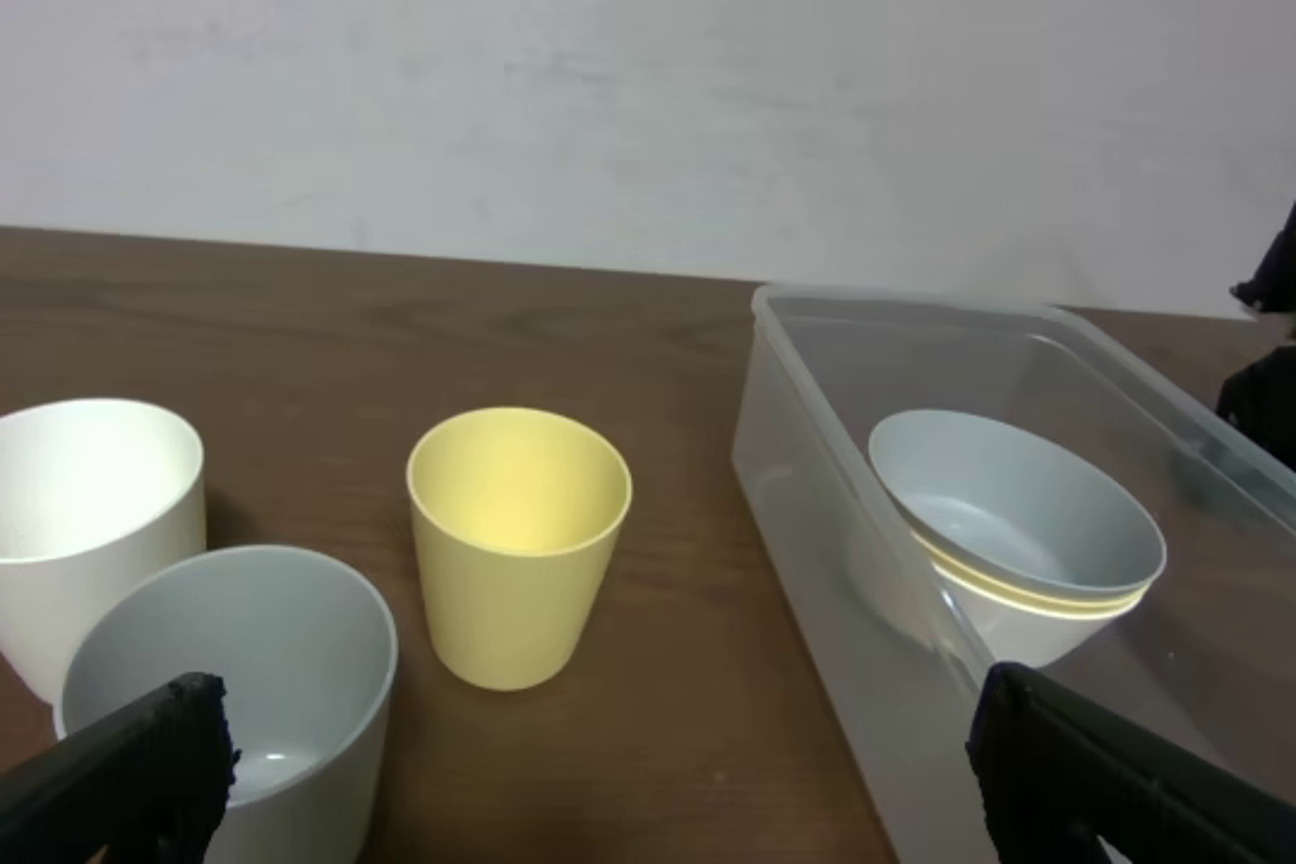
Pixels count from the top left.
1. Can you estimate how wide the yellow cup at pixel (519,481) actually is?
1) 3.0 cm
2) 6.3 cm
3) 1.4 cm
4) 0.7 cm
2
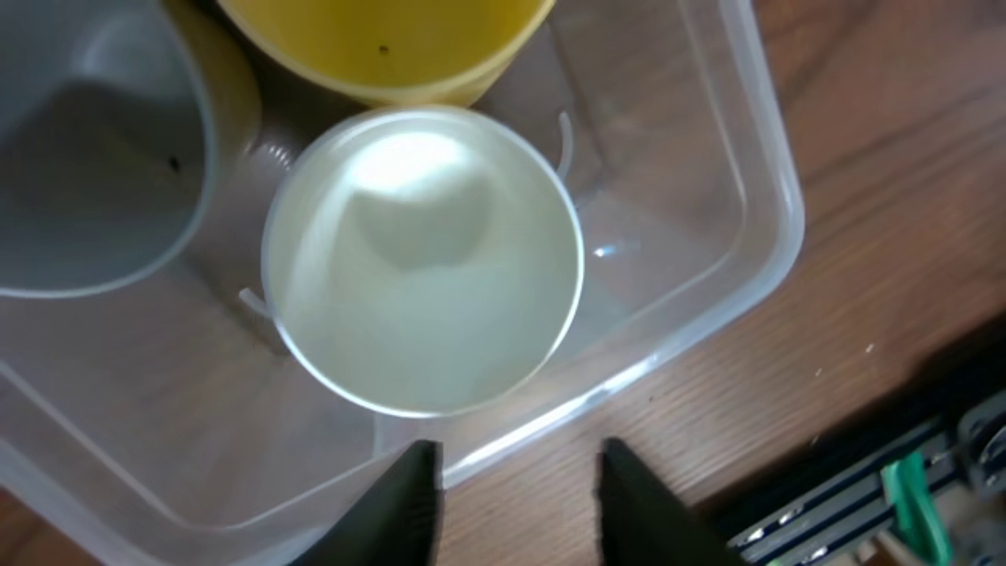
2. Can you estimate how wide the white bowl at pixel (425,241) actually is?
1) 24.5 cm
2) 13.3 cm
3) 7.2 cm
3
